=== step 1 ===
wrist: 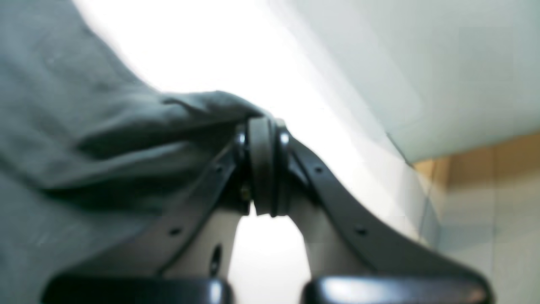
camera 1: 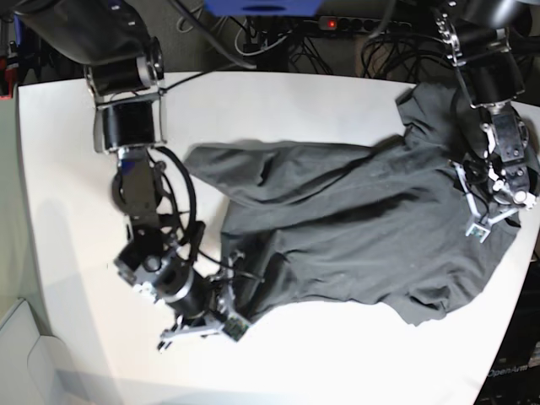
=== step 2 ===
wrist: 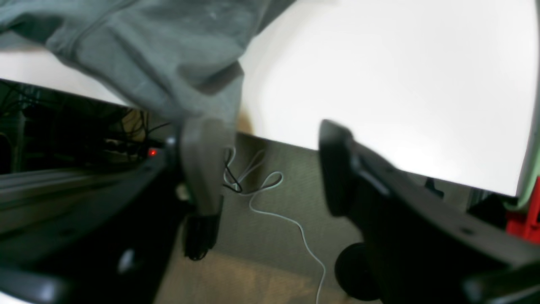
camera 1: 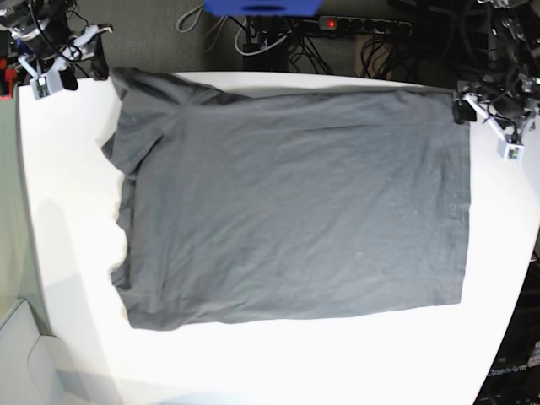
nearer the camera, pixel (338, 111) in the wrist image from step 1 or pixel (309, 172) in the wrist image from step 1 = Pixel (309, 172) in the wrist image from step 1
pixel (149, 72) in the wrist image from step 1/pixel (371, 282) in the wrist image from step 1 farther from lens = Pixel (149, 72) in the wrist image from step 1
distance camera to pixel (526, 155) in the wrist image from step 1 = 53 cm
